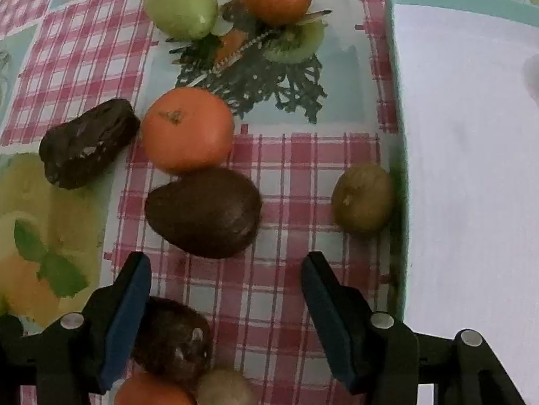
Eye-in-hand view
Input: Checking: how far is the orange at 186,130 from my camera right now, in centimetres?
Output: around 12.4 cm
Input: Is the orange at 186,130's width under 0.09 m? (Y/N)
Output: Y
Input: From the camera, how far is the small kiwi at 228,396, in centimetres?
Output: around 10.0 cm
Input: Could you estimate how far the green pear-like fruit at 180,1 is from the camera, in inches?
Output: around 5.8 in
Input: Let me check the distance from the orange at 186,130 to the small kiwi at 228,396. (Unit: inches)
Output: around 4.1 in
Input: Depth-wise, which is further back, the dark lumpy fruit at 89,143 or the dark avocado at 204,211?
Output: the dark lumpy fruit
